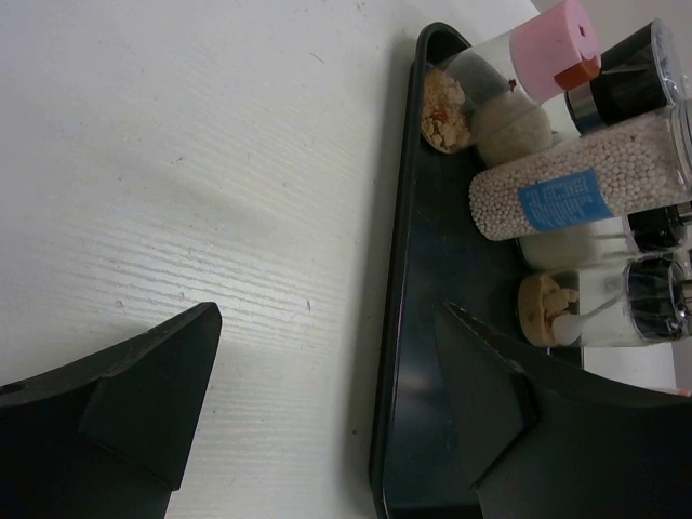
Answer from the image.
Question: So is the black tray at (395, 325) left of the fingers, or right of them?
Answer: right

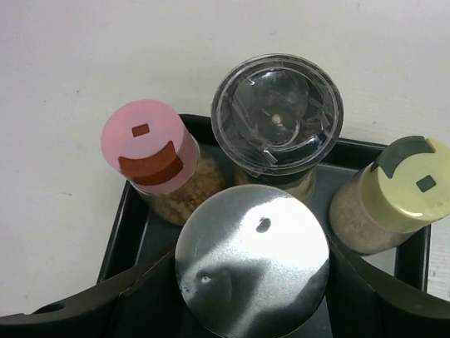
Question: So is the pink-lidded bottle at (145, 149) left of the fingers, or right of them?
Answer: left

